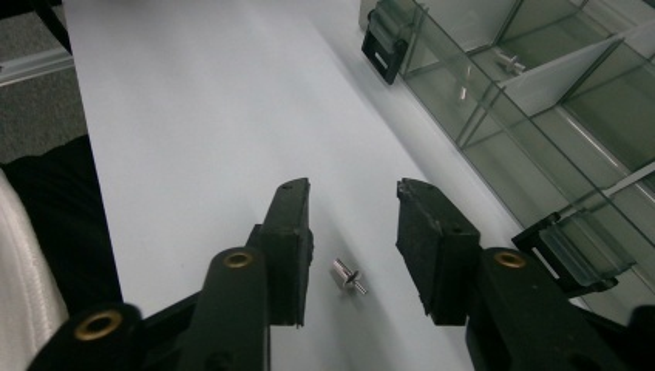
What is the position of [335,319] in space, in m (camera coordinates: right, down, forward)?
(0.003, 0.049, 0.123)

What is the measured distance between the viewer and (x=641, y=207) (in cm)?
14.5

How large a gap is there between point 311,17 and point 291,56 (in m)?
0.035

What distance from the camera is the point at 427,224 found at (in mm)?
76

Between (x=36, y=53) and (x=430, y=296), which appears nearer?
(x=430, y=296)

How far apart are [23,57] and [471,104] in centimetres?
131.6

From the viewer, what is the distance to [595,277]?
103mm

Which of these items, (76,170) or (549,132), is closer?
(549,132)

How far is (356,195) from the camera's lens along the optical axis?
14.6 centimetres

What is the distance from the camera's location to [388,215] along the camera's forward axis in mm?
142

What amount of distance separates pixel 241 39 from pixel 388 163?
0.113 metres

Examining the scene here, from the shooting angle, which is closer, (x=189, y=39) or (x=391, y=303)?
(x=391, y=303)

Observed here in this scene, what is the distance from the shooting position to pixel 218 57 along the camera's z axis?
0.184m

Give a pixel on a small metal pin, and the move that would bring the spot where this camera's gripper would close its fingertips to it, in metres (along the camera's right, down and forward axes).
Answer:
[349, 275], offset (0.000, 0.028, 0.015)

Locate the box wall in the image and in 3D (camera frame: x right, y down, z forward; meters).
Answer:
(493, 146), at (0.066, -0.015, 0.132)

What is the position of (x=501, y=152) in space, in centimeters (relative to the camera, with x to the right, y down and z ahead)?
(6.7, -1.3, 12.9)

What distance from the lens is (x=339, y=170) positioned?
15.2 centimetres

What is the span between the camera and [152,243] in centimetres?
13.5

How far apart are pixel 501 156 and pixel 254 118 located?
11.2 cm
